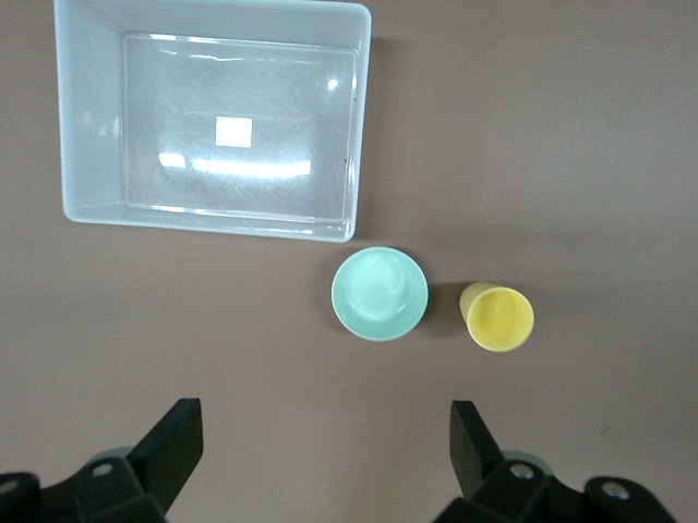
Question: If the image were rotated by two quarter turns, would the yellow cup sit on the left or right?
Answer: left

Question: To approach the yellow cup, should a gripper at the image's centre head left or right in the picture?
Answer: right

